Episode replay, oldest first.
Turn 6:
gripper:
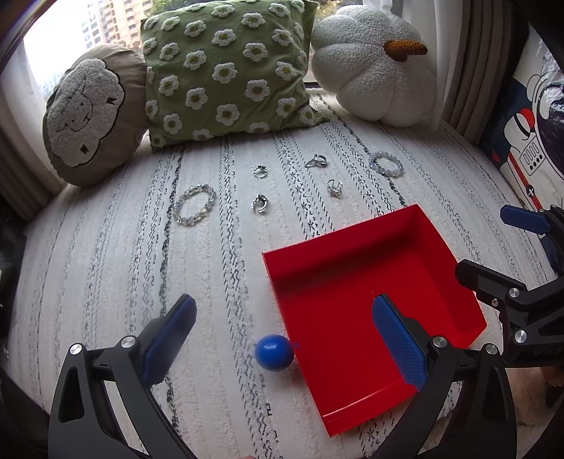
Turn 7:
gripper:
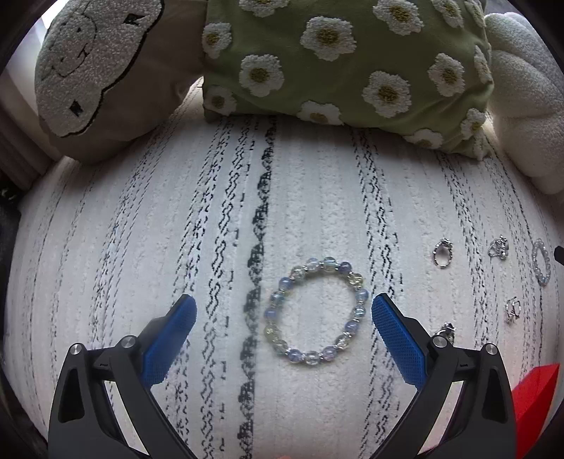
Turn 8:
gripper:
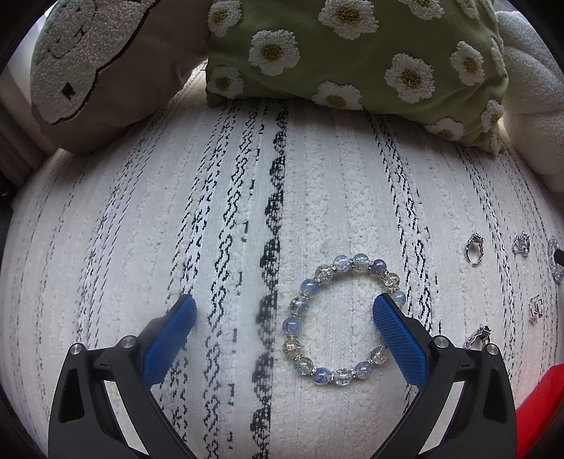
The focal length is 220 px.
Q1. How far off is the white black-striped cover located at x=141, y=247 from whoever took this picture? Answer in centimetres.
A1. Depth: 13 cm.

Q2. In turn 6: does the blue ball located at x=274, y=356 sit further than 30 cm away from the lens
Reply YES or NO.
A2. NO

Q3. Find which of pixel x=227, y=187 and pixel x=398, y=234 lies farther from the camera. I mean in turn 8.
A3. Pixel x=227, y=187, by depth.

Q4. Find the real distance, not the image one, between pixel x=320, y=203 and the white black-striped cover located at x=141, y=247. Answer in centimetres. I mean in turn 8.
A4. That's roughly 13 cm.

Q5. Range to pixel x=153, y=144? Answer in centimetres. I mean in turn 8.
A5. I'd estimate 18 cm.

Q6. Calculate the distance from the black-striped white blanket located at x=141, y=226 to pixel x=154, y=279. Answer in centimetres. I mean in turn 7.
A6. Close to 6 cm.

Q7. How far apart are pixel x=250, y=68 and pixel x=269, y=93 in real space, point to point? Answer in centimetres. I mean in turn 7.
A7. Straight line: 3 cm.

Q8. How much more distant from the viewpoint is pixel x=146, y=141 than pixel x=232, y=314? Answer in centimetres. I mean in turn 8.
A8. Roughly 7 cm farther from the camera.

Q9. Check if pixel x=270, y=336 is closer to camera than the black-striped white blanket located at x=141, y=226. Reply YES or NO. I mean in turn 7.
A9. YES

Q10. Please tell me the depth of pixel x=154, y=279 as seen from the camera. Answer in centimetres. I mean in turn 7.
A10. 15 cm, roughly.

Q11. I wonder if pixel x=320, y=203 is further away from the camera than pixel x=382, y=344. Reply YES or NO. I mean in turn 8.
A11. YES

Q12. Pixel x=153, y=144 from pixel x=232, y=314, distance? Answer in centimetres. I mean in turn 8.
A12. approx 18 cm

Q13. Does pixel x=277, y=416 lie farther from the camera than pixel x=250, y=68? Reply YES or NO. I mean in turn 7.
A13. NO

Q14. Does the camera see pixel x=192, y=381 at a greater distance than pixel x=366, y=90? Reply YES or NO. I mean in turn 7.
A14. NO

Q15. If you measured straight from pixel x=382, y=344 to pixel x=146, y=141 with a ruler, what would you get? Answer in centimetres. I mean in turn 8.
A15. Around 27 cm, point to point.

